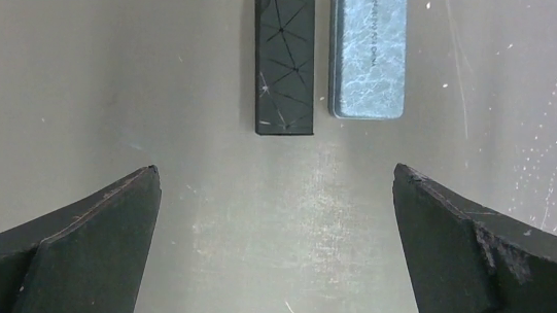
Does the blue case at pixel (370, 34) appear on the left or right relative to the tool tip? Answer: The answer is right.
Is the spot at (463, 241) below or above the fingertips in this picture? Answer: The spot at (463, 241) appears below the fingertips in the picture.
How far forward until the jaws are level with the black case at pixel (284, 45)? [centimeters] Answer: 21.0 centimeters from the fingertips.
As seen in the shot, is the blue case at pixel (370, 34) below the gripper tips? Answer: No.
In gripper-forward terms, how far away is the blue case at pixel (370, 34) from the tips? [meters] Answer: Estimated 0.233 meters.
